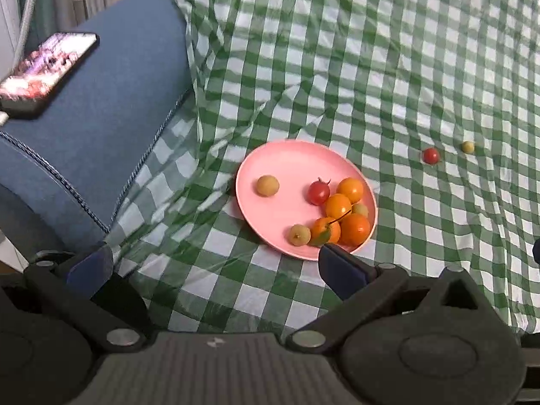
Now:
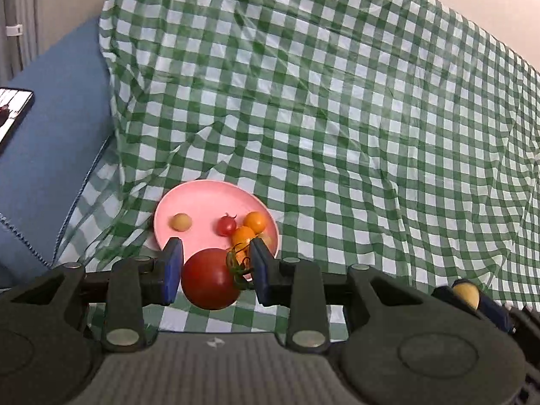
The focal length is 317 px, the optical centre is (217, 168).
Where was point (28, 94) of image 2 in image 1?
[92, 37]
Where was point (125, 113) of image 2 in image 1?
[204, 68]
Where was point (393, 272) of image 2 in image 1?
[489, 258]
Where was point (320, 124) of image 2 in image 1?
[413, 91]
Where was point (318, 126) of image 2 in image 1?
[412, 92]
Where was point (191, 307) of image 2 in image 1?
[273, 286]
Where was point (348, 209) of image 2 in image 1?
[445, 183]
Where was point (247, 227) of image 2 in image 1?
[342, 195]
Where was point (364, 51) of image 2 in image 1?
[454, 14]
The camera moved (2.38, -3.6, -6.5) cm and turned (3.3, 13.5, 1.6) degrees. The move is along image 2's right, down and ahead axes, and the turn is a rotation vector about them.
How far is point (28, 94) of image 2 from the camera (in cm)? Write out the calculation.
In image 1: (92, 37)
Lens distortion: too large to triangulate
Depth by eye ≈ 38.2 cm
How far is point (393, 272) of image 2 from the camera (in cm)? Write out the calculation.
In image 1: (489, 258)
Lens distortion: too large to triangulate
Depth by eye ≈ 50.0 cm
